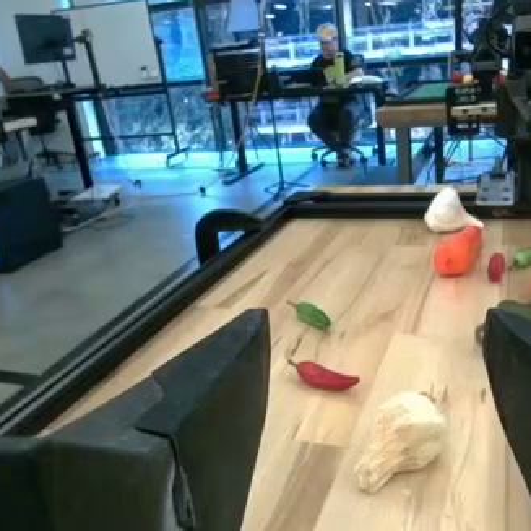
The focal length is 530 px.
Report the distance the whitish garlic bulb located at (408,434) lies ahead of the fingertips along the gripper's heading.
0.154 m
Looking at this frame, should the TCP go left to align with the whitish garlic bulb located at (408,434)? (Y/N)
N
